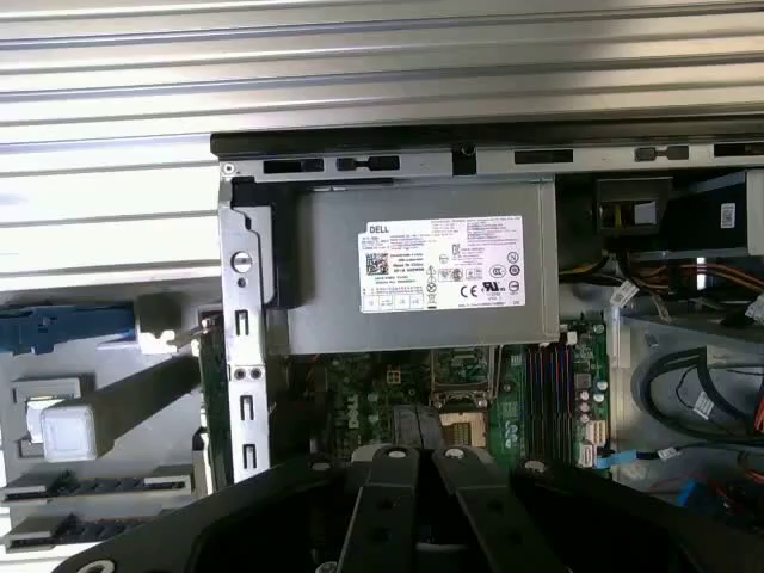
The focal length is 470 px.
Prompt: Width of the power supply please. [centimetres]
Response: 7.7 centimetres

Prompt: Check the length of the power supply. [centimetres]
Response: 12.2 centimetres

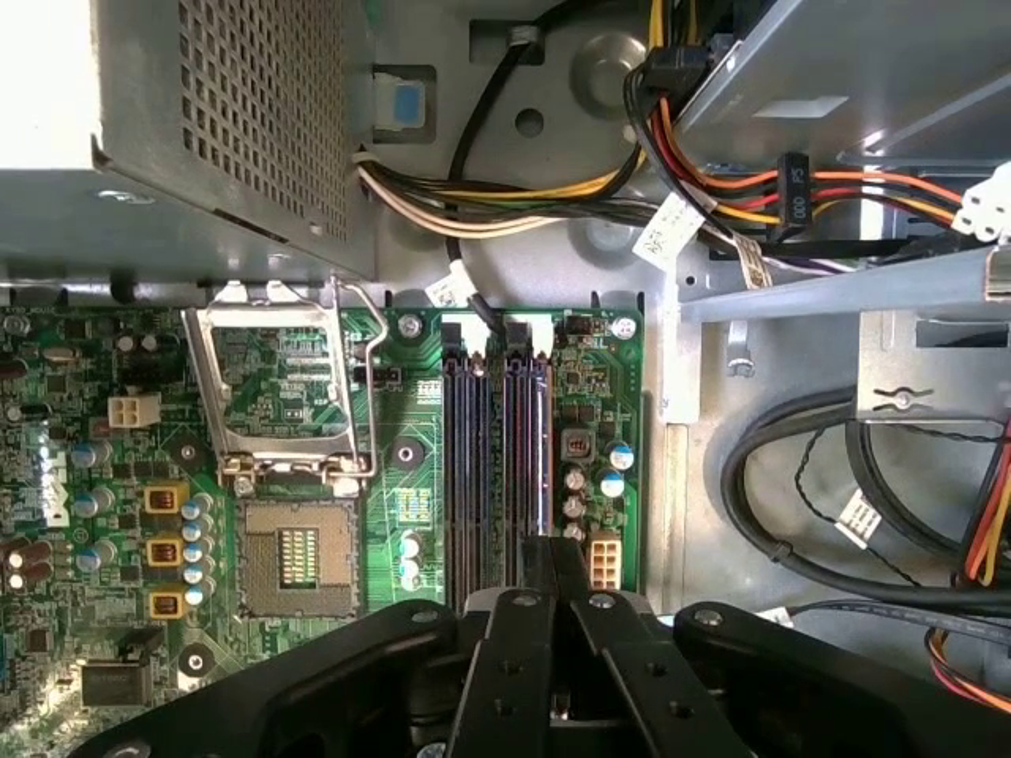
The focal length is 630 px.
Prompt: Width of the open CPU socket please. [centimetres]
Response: 4.0 centimetres

